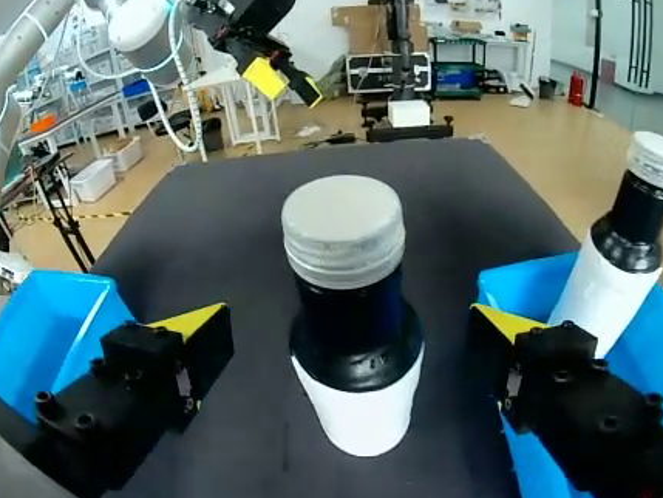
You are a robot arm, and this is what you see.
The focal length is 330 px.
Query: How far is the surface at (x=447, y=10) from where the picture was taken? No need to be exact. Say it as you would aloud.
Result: three hundred fourteen centimetres
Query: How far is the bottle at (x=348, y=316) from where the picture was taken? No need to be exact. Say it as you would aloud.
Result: eleven centimetres
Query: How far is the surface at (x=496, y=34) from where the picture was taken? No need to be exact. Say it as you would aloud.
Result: three hundred twenty-five centimetres
